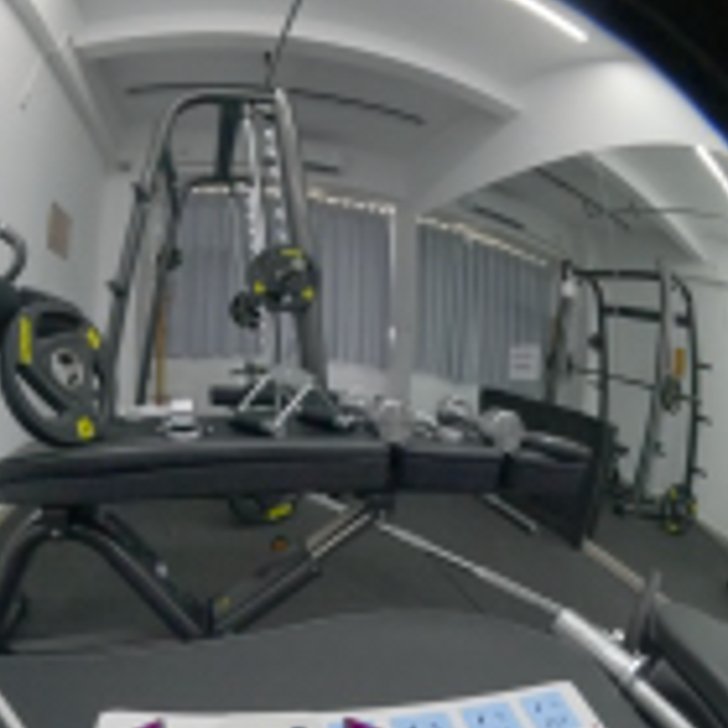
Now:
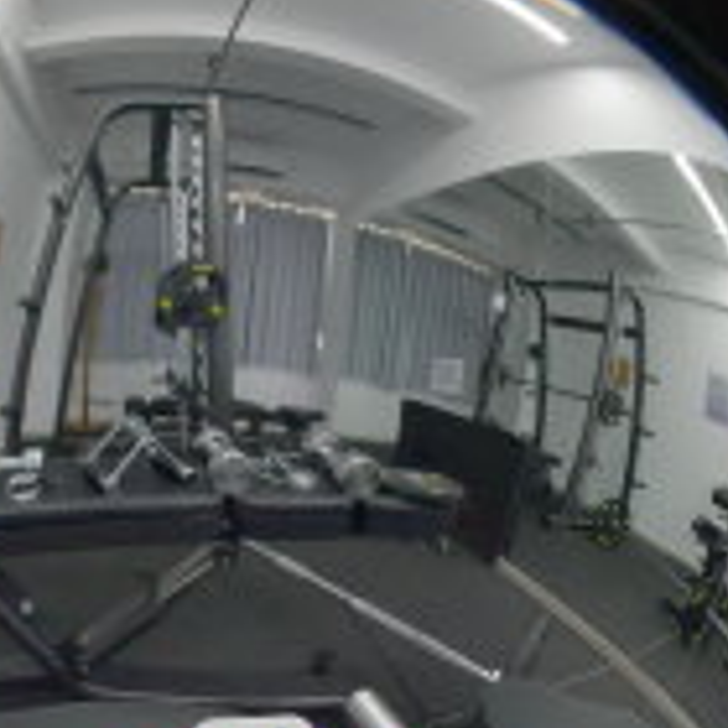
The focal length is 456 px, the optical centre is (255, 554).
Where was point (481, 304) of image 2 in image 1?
[539, 296]
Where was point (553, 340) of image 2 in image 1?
[611, 330]
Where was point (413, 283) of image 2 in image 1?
[475, 276]
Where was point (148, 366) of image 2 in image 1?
[222, 361]
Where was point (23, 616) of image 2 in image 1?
[159, 578]
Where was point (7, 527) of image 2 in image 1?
[170, 466]
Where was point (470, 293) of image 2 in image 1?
[528, 286]
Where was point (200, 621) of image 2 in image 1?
[315, 598]
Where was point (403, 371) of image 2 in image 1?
[471, 364]
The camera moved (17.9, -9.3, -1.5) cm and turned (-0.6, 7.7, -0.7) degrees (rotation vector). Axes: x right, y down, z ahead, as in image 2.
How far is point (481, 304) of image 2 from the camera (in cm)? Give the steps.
Match in image 1: (539, 296)
Lens distortion: too large to triangulate
Estimated depth ≈ 420.5 cm
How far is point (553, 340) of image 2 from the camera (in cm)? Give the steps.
Match in image 1: (611, 330)
Lens distortion: too large to triangulate
Estimated depth ≈ 370.8 cm
